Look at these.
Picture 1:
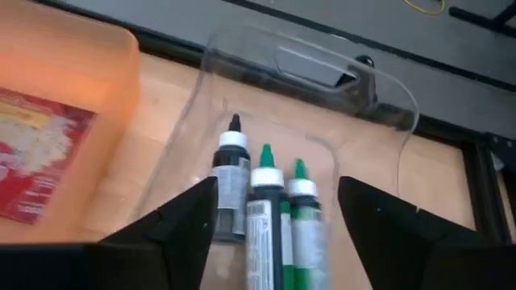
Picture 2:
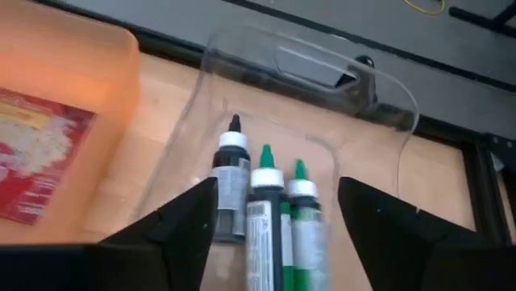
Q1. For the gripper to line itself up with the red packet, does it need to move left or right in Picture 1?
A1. left

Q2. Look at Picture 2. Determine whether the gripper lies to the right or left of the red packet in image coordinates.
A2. right

